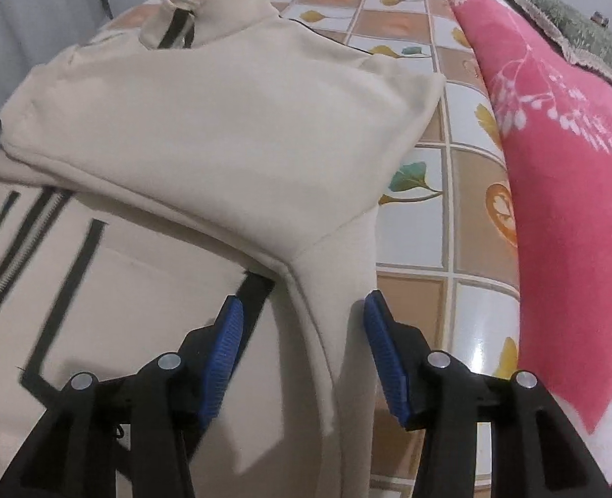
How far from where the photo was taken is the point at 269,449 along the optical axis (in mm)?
116

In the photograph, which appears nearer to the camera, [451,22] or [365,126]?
[365,126]

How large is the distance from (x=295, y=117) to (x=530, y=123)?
7.74 inches

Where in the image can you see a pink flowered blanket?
(581, 194)

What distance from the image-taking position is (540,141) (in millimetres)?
183

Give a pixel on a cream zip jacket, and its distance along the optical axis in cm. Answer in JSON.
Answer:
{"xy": [214, 129], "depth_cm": 18.1}

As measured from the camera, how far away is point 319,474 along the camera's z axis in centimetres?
10.5

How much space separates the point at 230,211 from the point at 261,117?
74mm

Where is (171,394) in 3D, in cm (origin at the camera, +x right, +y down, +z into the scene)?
(-3.4, 3.8, 6.9)

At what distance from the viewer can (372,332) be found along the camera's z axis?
0.110m

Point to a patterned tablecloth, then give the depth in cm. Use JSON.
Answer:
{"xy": [411, 206], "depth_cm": 17.0}

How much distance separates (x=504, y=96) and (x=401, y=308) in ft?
0.784

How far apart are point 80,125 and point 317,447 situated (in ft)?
0.940

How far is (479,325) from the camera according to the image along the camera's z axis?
0.130 meters

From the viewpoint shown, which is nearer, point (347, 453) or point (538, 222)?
point (347, 453)

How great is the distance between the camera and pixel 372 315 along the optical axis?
0.110m

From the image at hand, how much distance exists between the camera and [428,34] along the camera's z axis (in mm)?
300

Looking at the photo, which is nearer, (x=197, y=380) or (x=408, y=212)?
(x=197, y=380)

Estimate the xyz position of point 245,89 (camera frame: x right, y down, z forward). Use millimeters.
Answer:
(-43, -113, 198)

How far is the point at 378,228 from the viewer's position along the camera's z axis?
0.165m
